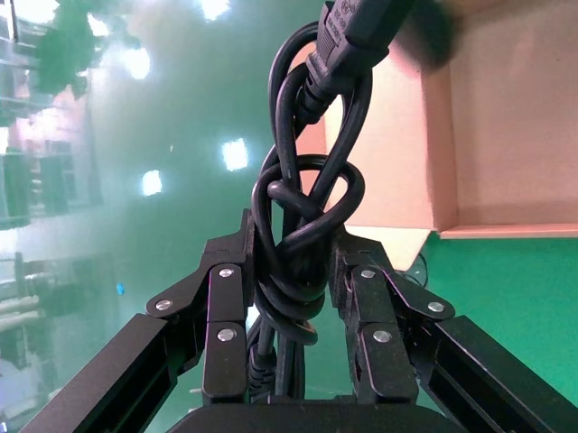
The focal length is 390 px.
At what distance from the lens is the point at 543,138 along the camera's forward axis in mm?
388

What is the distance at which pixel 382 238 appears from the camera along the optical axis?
0.475 m

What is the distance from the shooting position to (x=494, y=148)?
0.415 metres

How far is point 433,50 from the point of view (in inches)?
16.83

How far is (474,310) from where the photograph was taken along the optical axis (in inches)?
17.48

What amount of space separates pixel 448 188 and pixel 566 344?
18.8 cm

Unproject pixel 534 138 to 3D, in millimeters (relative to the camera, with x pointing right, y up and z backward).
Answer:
(238, 76, -393)

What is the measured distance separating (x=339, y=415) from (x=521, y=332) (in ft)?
1.397

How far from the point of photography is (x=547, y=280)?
399 mm

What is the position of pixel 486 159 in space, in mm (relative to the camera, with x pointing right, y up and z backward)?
(206, 60, -421)

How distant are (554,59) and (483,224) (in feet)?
0.548

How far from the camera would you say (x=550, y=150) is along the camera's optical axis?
38.6 centimetres

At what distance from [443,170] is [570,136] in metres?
0.112

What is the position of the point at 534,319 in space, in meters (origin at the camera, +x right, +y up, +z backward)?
(0.249, -0.106, -0.409)

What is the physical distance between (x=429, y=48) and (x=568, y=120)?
0.496ft

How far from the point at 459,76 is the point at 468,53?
23 millimetres

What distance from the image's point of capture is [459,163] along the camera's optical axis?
0.437 meters

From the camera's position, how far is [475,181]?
42.9 centimetres
